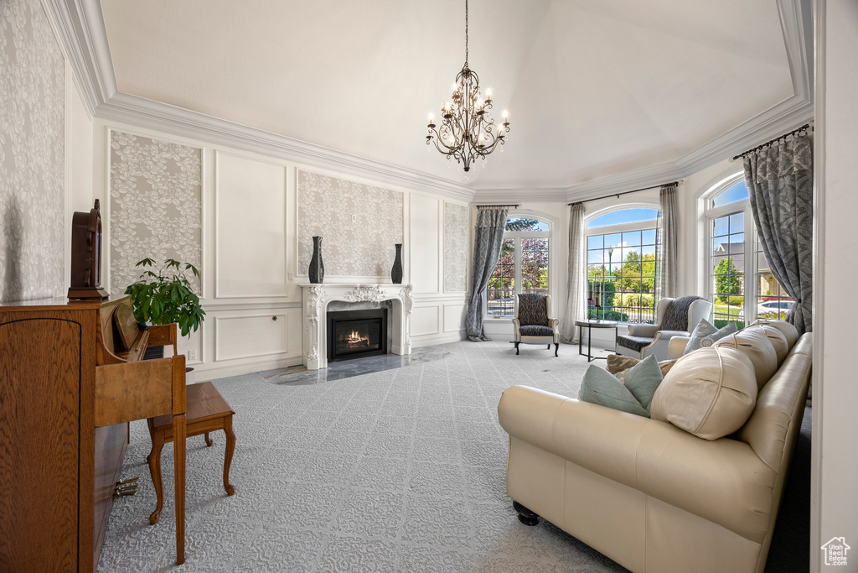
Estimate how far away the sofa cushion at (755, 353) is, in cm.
158.6
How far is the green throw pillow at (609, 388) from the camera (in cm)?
142.2
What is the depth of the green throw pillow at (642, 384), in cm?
144.6
